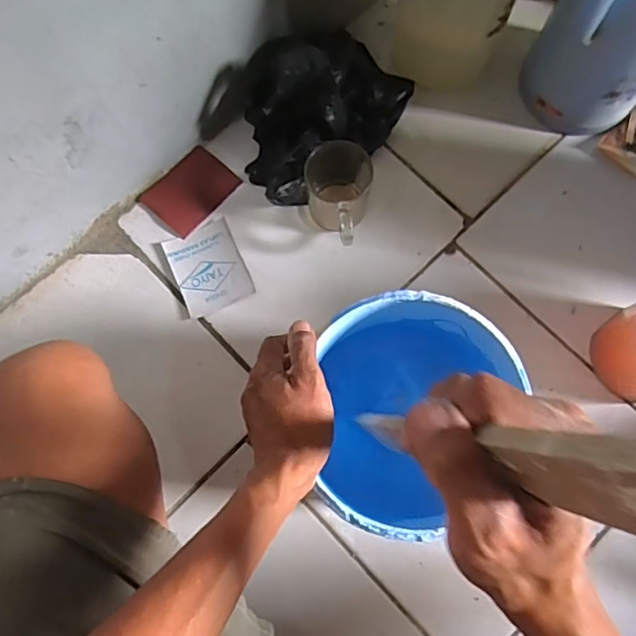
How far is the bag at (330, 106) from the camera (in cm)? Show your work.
Endpoints: (304, 35), (303, 205)
Real size ≈ 18.6 cm
Apparent size = sqrt((304 - 303)^2 + (205 - 35)^2) = 170 px
Focal length ≈ 540 px
Distance from the camera = focal length * real size / apparent size = 540 * 18.6 / 170 = 59.1 cm
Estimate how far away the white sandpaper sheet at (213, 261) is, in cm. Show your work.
Endpoints: (195, 229), (230, 305)
Real size ≈ 9.4 cm
Apparent size = sqrt((230 - 195)^2 + (305 - 229)^2) = 84 px
Distance from the camera = focal length * real size / apparent size = 540 * 9.4 / 84 = 60.4 cm
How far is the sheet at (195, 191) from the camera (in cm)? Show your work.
Endpoints: (219, 160), (158, 220)
Real size ≈ 10.1 cm
Apparent size = sqrt((219 - 158)^2 + (220 - 160)^2) = 86 px
Distance from the camera = focal length * real size / apparent size = 540 * 10.1 / 86 = 63.4 cm
